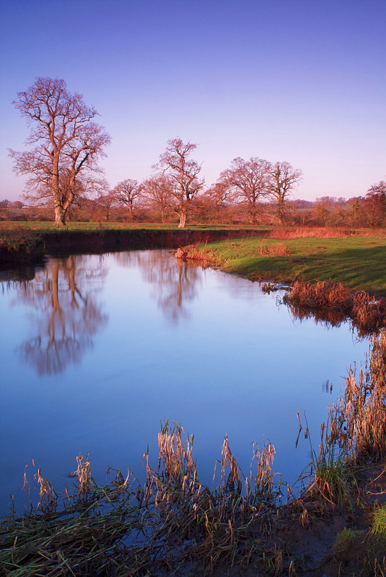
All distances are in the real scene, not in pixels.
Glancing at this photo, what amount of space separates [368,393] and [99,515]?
3987 millimetres

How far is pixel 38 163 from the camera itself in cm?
3328

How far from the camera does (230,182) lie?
185 ft

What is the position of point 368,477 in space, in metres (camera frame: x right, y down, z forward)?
(1.46, 1.57, 3.50)

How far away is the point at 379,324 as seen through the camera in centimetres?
888

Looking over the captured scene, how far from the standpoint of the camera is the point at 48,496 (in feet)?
10.6

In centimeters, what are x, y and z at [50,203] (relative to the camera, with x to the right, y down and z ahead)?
(-1150, -688, 3394)

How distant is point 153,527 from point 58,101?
37350 millimetres

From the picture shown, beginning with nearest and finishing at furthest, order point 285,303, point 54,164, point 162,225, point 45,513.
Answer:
point 45,513
point 285,303
point 54,164
point 162,225

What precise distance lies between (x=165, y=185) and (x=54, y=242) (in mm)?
18439

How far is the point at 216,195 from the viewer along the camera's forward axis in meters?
57.5

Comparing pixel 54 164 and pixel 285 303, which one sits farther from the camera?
pixel 54 164

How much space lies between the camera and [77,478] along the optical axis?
366 centimetres

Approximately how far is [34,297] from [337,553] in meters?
11.5

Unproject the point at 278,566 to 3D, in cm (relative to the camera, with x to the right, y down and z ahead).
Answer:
(50, 163, 246)

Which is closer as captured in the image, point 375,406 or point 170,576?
point 170,576

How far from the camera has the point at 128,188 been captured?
212 ft

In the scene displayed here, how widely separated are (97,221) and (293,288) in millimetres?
43169

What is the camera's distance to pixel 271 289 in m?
13.3

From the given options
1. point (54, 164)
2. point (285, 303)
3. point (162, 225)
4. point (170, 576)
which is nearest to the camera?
point (170, 576)

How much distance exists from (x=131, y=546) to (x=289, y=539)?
105cm

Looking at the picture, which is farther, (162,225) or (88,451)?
(162,225)

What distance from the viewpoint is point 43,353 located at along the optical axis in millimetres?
7438
